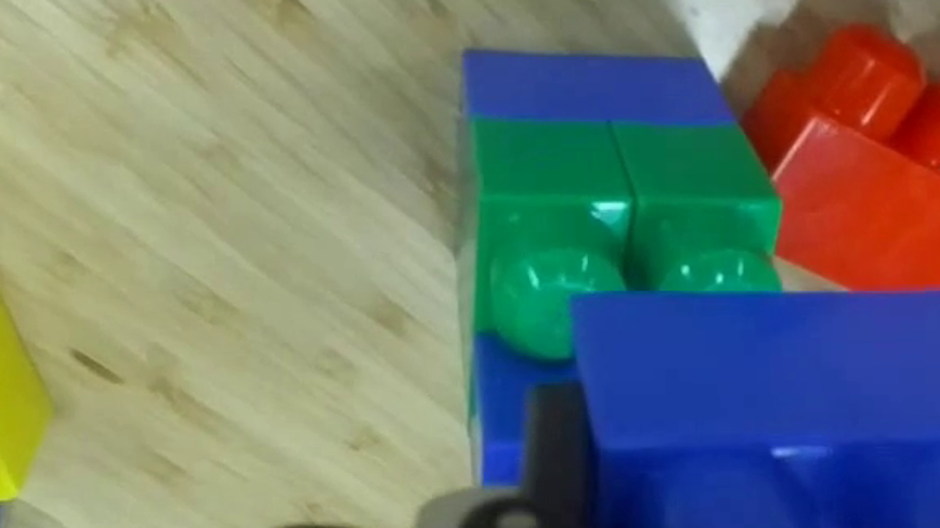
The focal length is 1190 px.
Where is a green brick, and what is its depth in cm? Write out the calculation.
Pixel: (703, 236)
Opposite edges: (637, 207), (780, 207)
Span in pixels = 780 - 637 = 143 px
Real span: about 3.0 cm
Distance from the camera = focal length * real span / span in pixels = 1190 * 3.0 / 143 = 25.0 cm
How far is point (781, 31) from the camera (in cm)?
30.9
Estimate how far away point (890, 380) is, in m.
0.161
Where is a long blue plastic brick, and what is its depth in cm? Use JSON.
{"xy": [833, 431], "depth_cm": 15.1}
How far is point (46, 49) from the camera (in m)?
0.288
